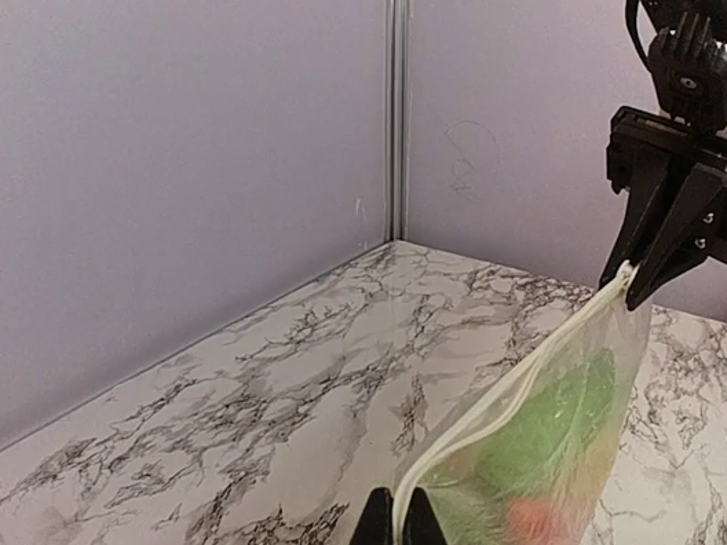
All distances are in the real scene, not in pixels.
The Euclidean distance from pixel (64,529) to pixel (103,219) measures 332 millimetres.
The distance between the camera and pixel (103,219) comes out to 478 millimetres.
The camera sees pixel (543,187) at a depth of 756 millimetres.
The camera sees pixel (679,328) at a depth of 583 millimetres.
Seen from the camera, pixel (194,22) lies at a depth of 500 millimetres.
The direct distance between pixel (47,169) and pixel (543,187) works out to 736 millimetres.
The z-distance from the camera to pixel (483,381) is 510 millimetres.
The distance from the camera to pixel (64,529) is 309 millimetres.
